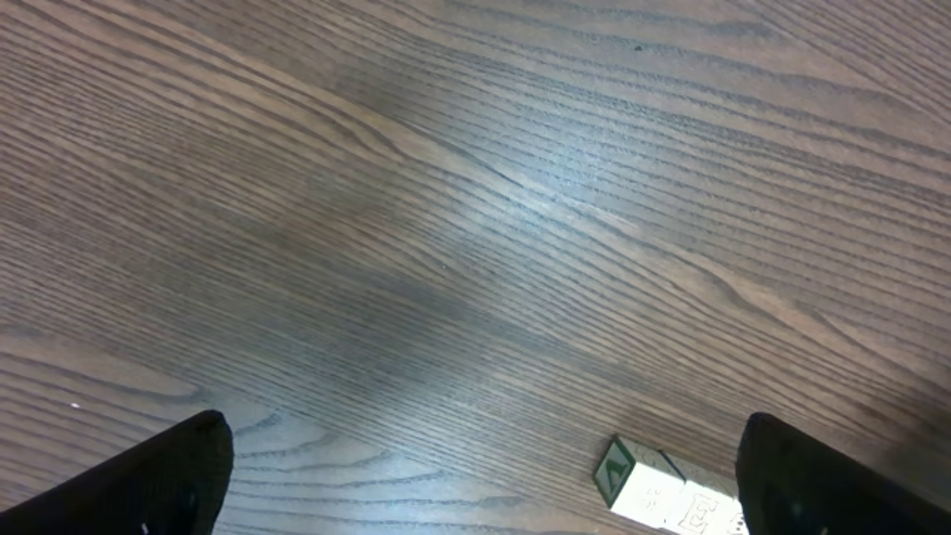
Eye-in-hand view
The axial distance from the jaws to the block seen at column 639, row 482 is 10.1 cm.
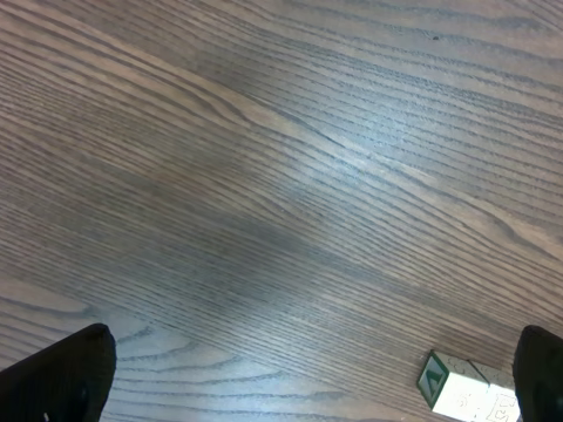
The axial distance from the jaws to the cube seen at column 496, row 402 is 10.1 cm.
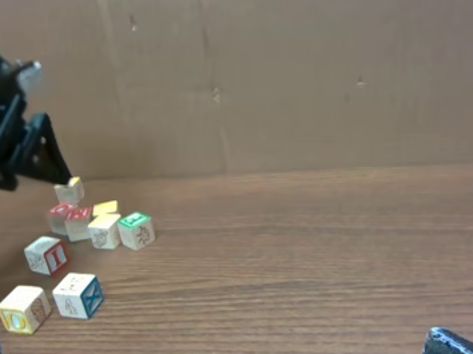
The axial distance from the jaws to the block seen at column 23, row 307 is 23.5 cm.
